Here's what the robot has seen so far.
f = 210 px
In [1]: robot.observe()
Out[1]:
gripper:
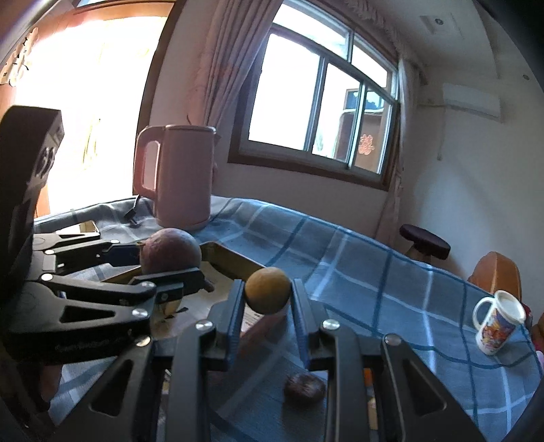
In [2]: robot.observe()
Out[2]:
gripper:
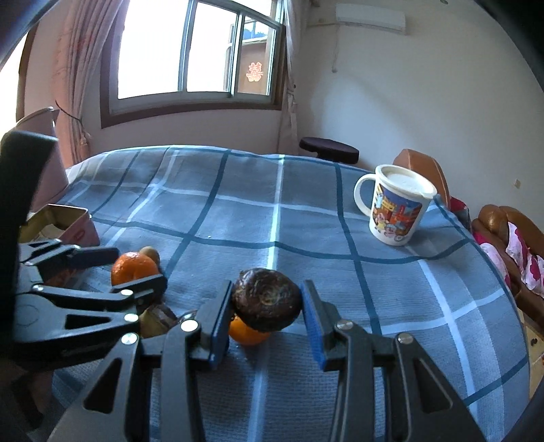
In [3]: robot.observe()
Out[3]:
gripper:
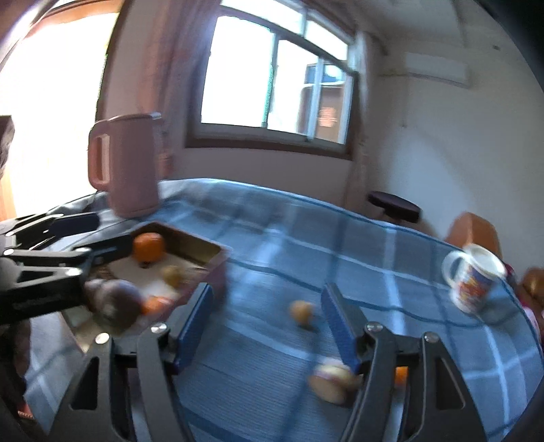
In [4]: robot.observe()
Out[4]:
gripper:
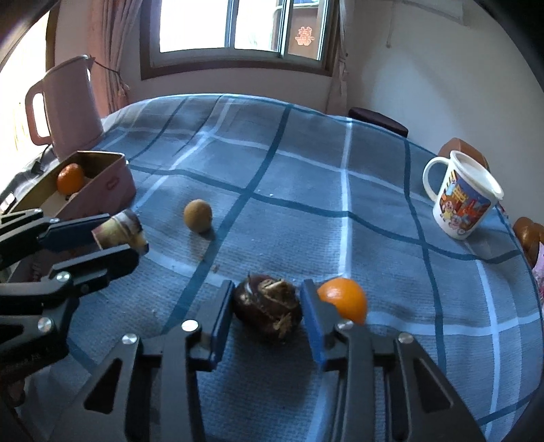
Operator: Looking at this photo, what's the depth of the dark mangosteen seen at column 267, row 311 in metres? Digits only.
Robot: 0.099
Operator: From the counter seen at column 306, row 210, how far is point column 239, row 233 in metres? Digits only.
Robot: 0.071
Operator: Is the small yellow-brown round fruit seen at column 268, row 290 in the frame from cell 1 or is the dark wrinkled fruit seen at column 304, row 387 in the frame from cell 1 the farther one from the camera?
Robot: dark wrinkled fruit
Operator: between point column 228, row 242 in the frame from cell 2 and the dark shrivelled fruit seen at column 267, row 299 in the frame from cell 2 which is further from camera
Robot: point column 228, row 242 in the frame from cell 2
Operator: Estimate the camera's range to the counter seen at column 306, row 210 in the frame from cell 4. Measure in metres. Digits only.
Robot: 0.200
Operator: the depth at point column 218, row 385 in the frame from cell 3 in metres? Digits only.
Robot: 0.135
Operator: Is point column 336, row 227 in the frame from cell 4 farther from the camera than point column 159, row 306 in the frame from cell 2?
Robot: yes
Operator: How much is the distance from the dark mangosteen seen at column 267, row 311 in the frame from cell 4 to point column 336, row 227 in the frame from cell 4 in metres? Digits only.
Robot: 0.115
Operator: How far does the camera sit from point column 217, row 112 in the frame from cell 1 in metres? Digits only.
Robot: 0.910
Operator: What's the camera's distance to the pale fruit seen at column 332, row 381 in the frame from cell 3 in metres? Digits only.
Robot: 0.123
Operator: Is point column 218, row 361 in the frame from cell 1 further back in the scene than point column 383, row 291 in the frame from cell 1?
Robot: no
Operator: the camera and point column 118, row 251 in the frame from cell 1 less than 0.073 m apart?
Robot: no
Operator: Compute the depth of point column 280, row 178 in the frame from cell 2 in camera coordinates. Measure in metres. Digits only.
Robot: 0.342
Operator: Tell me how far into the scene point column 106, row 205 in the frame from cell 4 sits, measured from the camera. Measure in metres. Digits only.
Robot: 0.165
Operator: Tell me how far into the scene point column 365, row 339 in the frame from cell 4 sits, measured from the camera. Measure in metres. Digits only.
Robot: 0.066
